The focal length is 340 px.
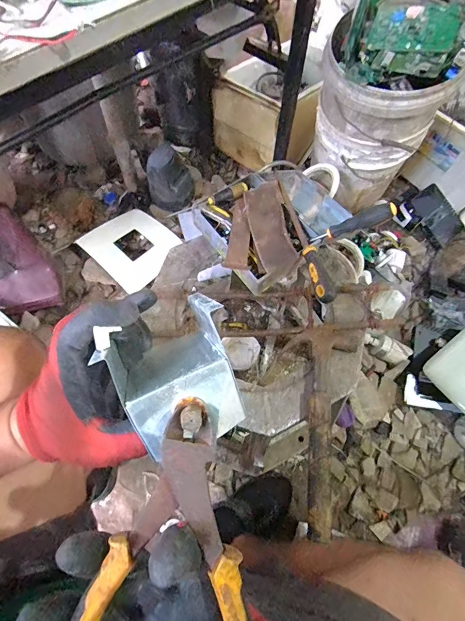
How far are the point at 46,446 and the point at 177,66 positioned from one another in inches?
47.30

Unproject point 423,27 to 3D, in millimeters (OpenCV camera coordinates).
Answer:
(402, -599, 734)

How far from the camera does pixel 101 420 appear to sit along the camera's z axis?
0.26 meters

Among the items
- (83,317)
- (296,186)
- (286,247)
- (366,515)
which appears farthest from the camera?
(366,515)

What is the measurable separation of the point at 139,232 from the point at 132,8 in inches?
27.71

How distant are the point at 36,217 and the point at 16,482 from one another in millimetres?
1116

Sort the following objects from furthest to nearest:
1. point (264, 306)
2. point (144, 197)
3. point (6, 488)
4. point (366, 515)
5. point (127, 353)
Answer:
1. point (144, 197)
2. point (264, 306)
3. point (366, 515)
4. point (6, 488)
5. point (127, 353)

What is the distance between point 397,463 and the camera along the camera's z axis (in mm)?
855

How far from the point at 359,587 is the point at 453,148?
1.12 metres

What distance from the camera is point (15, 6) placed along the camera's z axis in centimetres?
39.7

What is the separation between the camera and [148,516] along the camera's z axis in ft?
0.68

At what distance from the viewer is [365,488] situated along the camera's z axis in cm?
82.5

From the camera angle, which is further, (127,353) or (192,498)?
(127,353)

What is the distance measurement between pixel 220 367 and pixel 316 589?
412mm

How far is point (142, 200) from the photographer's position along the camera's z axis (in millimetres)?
1165

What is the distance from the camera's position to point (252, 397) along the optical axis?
0.56 m

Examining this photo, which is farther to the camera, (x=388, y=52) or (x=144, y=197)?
(x=144, y=197)

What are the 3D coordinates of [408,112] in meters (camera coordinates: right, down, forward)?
(0.386, -0.438, 0.770)

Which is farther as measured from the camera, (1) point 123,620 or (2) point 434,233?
(2) point 434,233

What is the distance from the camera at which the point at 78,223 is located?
3.709 ft

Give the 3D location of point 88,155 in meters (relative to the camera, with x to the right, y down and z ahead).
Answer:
(-0.515, -0.551, 1.190)

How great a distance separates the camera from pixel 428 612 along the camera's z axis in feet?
1.30

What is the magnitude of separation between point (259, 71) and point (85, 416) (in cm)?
127.5
